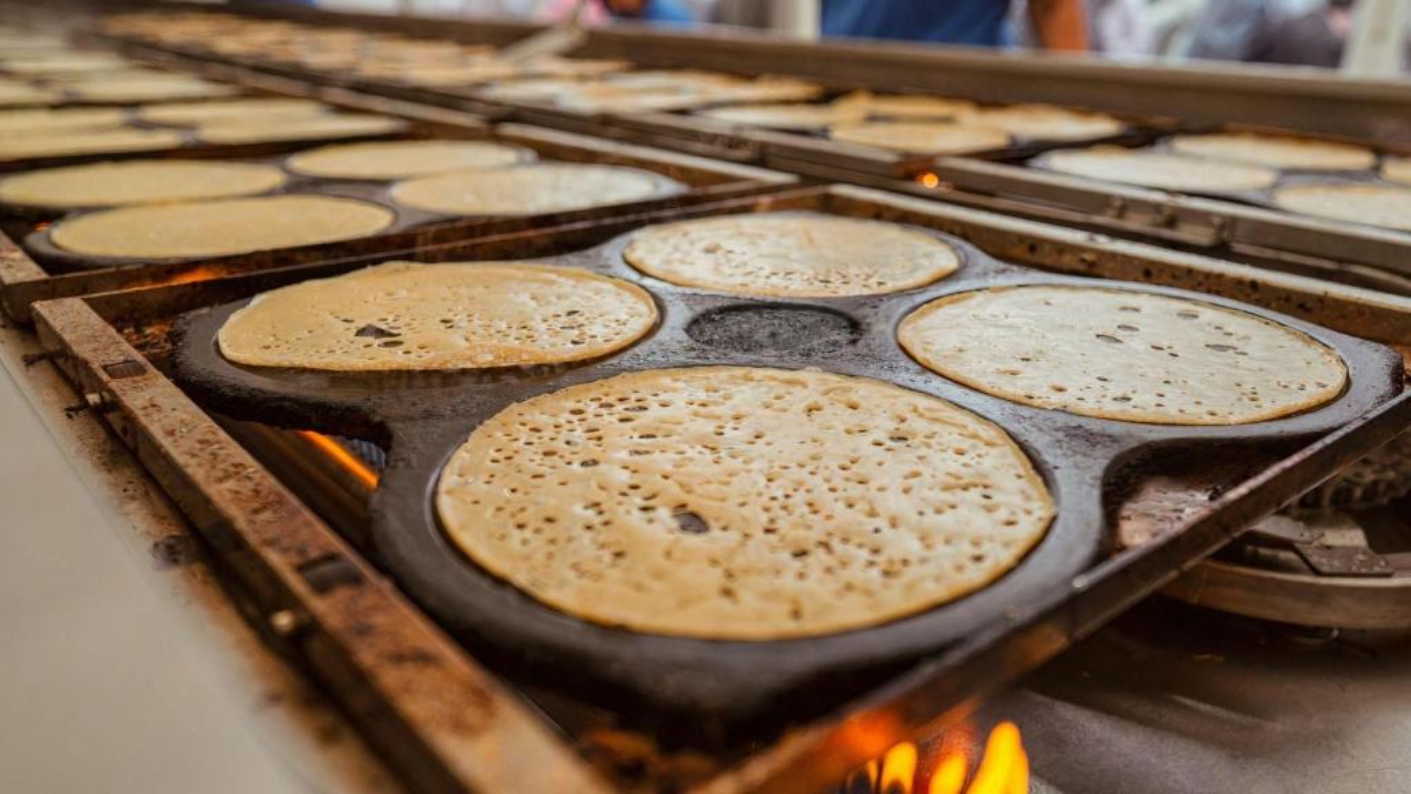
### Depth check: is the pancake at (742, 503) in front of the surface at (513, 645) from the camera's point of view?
no

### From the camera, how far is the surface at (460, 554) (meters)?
The surface at (460, 554) sits about 0.391 meters away.

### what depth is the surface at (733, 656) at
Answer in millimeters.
Approximately 351 millimeters.

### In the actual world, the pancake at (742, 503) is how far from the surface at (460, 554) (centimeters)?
About 7.9 centimeters apart.

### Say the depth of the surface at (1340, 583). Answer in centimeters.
53.5 centimeters from the camera.

